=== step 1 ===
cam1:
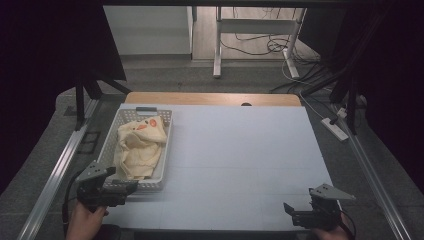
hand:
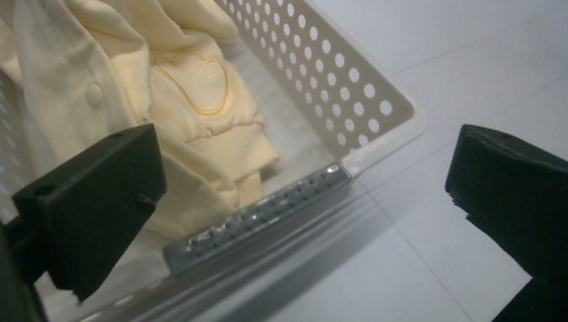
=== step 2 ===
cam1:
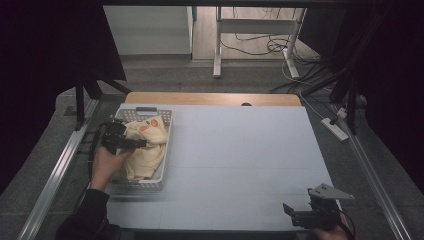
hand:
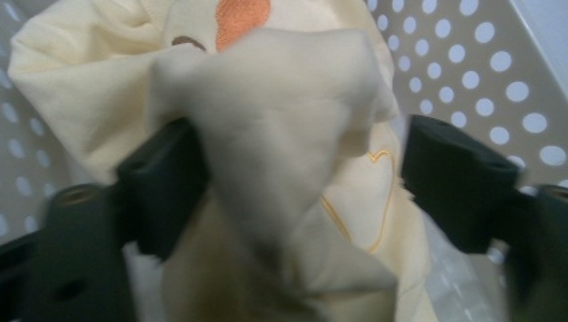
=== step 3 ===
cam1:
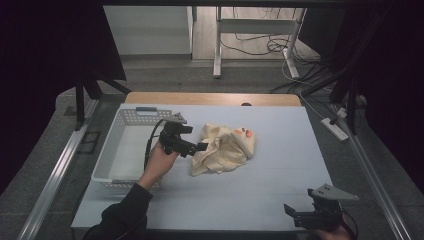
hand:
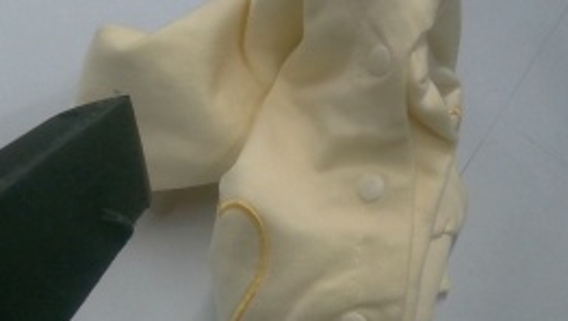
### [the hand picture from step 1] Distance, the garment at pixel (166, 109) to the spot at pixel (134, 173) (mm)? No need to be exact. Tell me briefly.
Best guess: 106 millimeters.

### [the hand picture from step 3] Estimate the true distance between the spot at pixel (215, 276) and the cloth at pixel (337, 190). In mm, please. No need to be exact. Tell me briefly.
52 millimeters

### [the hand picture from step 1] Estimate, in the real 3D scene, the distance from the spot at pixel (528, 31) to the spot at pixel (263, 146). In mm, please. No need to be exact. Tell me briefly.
Close to 435 millimeters.

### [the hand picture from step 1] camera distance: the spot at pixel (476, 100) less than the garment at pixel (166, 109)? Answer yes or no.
no

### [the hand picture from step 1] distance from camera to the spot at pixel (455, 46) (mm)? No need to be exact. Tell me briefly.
Close to 350 millimeters.

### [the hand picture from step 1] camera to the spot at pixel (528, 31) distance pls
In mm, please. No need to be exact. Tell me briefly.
Somewhere near 399 millimeters.

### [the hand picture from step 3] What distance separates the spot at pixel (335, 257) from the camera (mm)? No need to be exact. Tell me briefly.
Close to 144 millimeters.

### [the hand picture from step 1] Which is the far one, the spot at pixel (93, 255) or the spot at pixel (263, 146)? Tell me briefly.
Farther: the spot at pixel (263, 146)

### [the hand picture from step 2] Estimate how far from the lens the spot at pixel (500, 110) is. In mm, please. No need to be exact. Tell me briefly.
133 millimeters.

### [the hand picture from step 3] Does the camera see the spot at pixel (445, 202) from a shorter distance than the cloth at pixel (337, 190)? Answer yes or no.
no

